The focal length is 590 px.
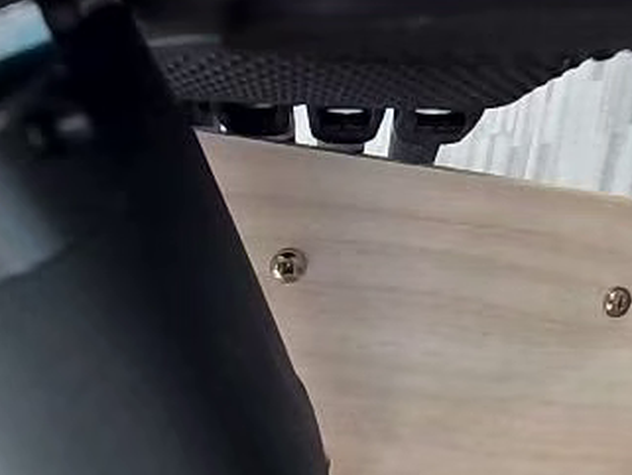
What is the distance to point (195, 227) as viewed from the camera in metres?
0.06

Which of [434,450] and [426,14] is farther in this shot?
[434,450]

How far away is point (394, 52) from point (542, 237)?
4.15 inches

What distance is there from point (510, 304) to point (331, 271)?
48mm

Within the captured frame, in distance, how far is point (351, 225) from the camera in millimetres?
142

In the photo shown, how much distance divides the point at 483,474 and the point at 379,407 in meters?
0.03

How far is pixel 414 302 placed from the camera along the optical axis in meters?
0.15

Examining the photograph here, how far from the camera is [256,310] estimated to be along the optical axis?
6.4 cm

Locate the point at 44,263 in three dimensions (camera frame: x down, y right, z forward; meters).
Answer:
(0.002, -0.022, 0.047)

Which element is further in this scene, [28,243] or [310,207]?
[310,207]

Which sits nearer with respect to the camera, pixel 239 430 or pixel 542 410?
pixel 239 430

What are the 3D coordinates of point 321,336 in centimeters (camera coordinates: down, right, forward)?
(2.3, 0.1, 14.0)

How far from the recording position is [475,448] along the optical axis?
0.15 m

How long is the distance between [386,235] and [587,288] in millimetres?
58

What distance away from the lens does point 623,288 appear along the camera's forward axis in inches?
6.34

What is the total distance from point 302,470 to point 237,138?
80mm

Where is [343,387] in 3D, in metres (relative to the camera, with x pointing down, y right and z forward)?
(0.036, 0.007, 0.141)

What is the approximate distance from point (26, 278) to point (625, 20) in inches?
2.37

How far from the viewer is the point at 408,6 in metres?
0.06

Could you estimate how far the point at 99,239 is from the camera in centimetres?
4.9

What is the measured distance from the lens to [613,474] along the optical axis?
160 mm
